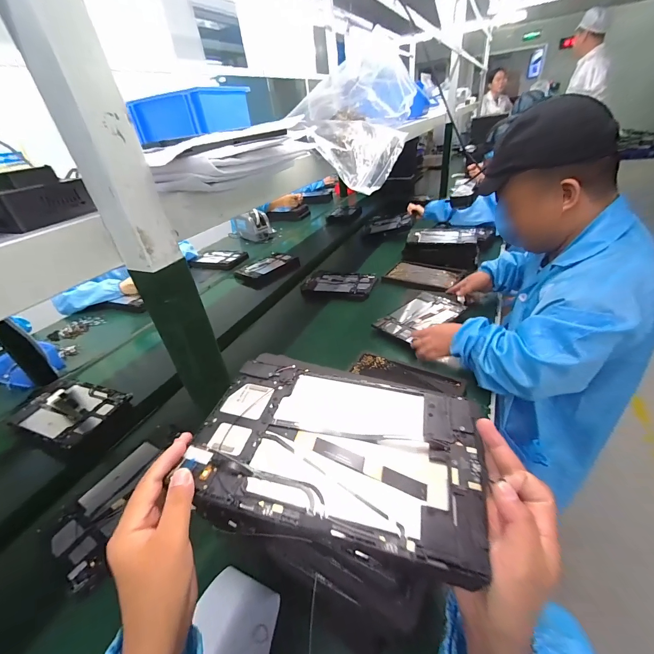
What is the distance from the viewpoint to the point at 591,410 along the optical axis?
647 millimetres

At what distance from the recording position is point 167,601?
0.20 metres

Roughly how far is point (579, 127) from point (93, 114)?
2.199 ft

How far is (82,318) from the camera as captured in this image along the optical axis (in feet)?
3.67

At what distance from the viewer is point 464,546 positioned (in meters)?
0.21

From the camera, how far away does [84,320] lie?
3.633ft

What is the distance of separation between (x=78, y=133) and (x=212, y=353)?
0.24 metres

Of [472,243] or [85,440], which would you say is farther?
[472,243]

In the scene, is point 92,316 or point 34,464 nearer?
point 34,464

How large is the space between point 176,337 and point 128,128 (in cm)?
20.3

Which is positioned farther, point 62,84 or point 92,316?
point 92,316

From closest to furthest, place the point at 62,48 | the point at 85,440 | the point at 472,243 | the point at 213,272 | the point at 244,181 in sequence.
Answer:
the point at 62,48
the point at 244,181
the point at 85,440
the point at 472,243
the point at 213,272

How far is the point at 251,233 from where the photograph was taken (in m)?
1.59

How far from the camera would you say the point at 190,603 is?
0.21 meters

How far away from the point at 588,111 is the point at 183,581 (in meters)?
0.78

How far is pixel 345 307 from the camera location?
3.229 feet

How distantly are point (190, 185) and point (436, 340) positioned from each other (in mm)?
583

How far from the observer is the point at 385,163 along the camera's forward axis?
60.2 centimetres

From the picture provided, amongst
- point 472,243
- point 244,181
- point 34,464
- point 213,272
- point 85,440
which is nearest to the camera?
point 244,181

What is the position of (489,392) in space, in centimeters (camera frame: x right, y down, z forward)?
(33.3, 13.3, 63.6)

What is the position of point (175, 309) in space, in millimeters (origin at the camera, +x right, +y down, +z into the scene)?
(-164, -19, 338)

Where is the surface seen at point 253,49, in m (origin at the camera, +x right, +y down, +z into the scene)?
(-0.329, -1.245, 1.398)

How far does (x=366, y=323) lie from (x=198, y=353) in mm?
590
